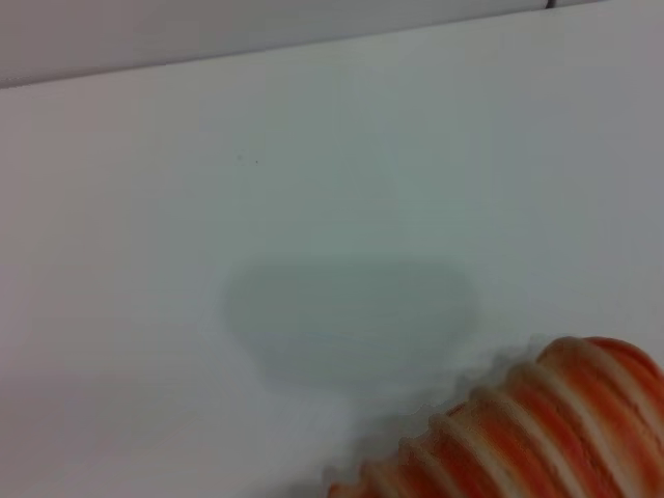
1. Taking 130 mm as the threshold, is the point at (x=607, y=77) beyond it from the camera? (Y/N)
Y
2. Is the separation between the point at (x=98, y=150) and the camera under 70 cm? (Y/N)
Y
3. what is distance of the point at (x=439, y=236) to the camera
28.0 cm
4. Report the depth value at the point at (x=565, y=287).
26.8 cm
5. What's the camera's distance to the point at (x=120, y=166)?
29.8 cm
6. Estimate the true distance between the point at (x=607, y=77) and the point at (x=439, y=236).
13.0 cm
